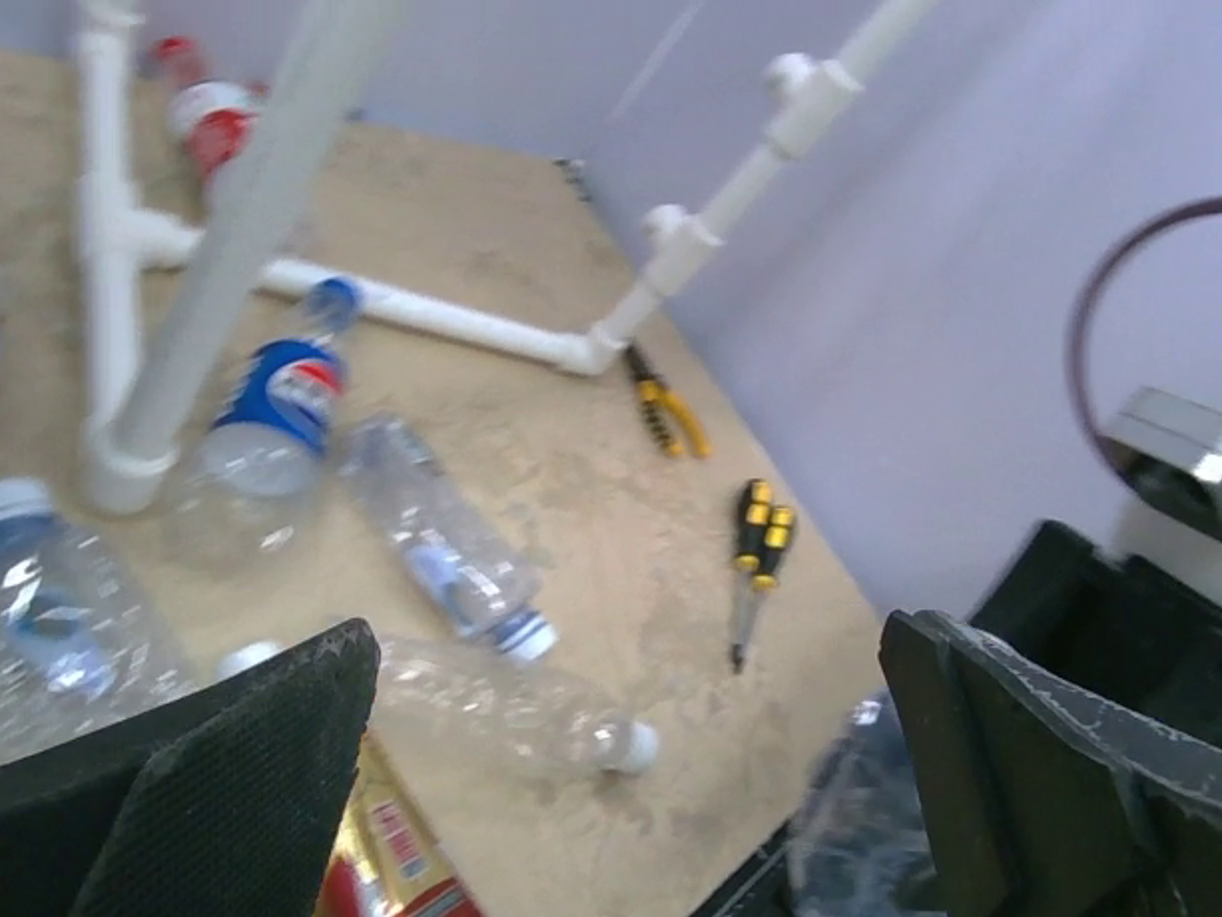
Would moving the bottle at column 465, row 567 leftward in the camera view bring it horizontally closer to the white cap at column 12, row 497? yes
Name the side of the bottle at column 465, row 567 where the white cap at column 12, row 497 is, left or right. left
